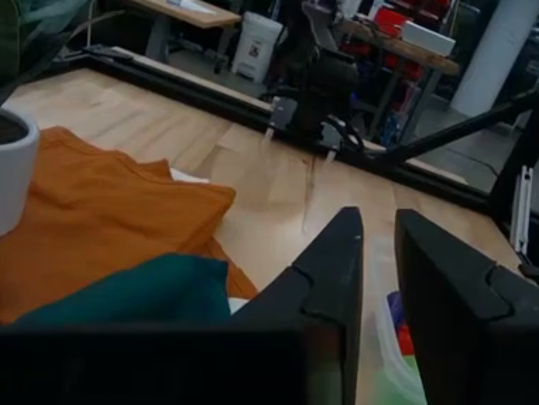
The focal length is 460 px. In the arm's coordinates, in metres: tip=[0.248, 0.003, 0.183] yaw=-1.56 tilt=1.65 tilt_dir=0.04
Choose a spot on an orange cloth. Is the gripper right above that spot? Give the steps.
Orange cloth: pixel (113, 215)
Spot straight below the gripper: below the picture
Gap right in the picture ~ -0.144 m
Gap up in the picture ~ 0.254 m
Picture right, in the arm's axes = (cos(yaw), sin(yaw)) = (cos(-1.56), sin(-1.56)) = (0.011, -1.000)
Picture up, in the arm's axes = (-sin(yaw), cos(yaw)) = (1.000, 0.011)
Move = gap right * picture right + gap up * picture up = -0.144 * (0.011, -1.000) + 0.254 * (1.000, 0.011) = (0.252, 0.147) m
Target = tip + move = (0.248, 0.003) + (0.252, 0.147) = (0.500, 0.150) m
Length of the move = sqrt(0.252**2 + 0.147**2) = 0.292 m
Lined up (within 0.02 m)? 0.292 >= 0.02, so no
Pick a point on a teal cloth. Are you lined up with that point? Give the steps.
Teal cloth: pixel (170, 291)
Spot straight below the gripper: below the picture
Gap right in the picture ~ -0.068 m
Gap up in the picture ~ 0.179 m
Picture right, in the arm's axes = (cos(yaw), sin(yaw)) = (cos(-1.56), sin(-1.56)) = (0.011, -1.000)
Picture up, in the arm's axes = (-sin(yaw), cos(yaw)) = (1.000, 0.011)
Move = gap right * picture right + gap up * picture up = -0.068 * (0.011, -1.000) + 0.179 * (1.000, 0.011) = (0.178, 0.070) m
Target = tip + move = (0.248, 0.003) + (0.178, 0.070) = (0.426, 0.073) m
Length of the move = sqrt(0.178**2 + 0.070**2) = 0.191 m
Lined up (within 0.02 m)? 0.191 >= 0.02, so no
